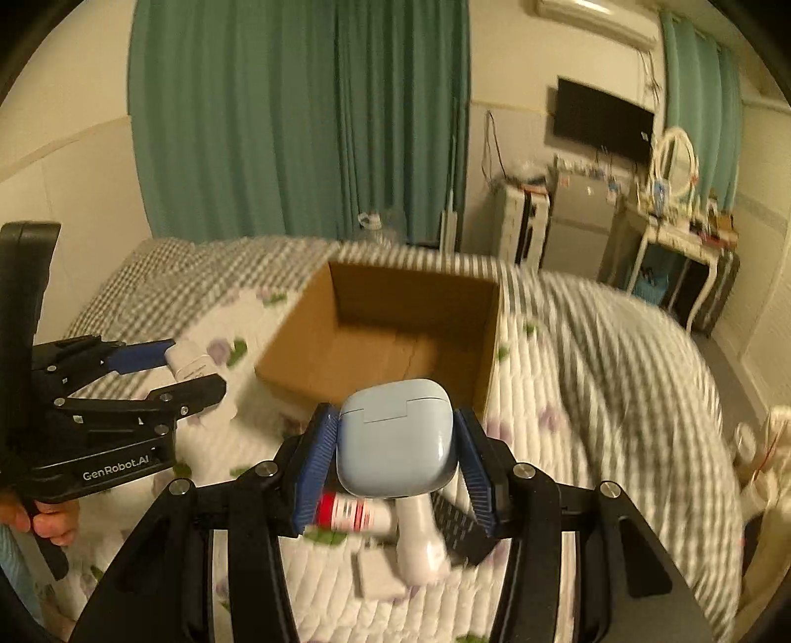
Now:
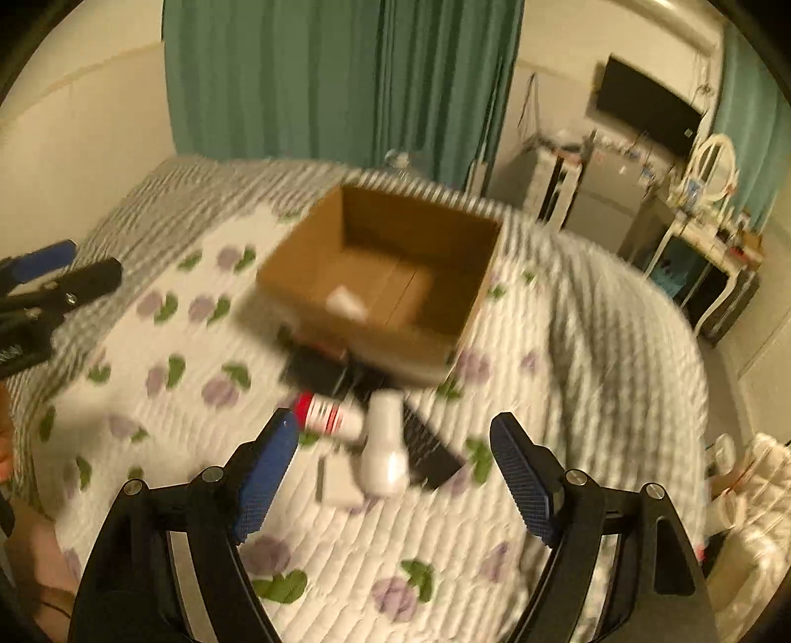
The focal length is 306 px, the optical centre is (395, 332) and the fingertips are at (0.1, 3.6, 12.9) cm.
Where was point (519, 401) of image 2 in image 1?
[546, 460]
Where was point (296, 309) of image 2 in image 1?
[300, 400]
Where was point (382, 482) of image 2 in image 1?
[423, 570]
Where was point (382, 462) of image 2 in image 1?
[419, 550]
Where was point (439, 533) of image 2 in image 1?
[488, 605]
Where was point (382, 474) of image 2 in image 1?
[421, 562]
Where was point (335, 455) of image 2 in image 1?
[367, 549]
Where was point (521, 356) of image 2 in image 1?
[538, 414]
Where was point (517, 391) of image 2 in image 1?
[541, 451]
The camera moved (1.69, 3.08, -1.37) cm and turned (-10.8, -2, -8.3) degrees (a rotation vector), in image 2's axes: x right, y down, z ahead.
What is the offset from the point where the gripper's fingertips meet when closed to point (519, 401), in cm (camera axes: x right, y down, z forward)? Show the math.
Match in image 1: (546, 460)
Lens distortion: too large to triangulate
Depth by eye: about 30.9 cm
Right of the camera: about 13.6 cm
Down from the camera: about 7.5 cm
From the fingertips = (right, down, depth) - fingertips = (13.6, 7.5, 30.9) - (0.1, 3.6, 12.9) = (13.5, 3.9, 18.0) cm
Would the fingertips close on that exact spot? no
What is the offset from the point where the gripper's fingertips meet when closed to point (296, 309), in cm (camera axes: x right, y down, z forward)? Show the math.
Match in image 1: (300, 400)
Lens distortion: too large to triangulate
Depth by eye: about 30.4 cm
Right of the camera: about -10.2 cm
Down from the camera: about -2.4 cm
From the fingertips = (right, down, depth) - fingertips = (-10.2, -2.4, 30.4) - (0.1, 3.6, 12.9) = (-10.3, -6.0, 17.5) cm
Would the fingertips close on that exact spot? no
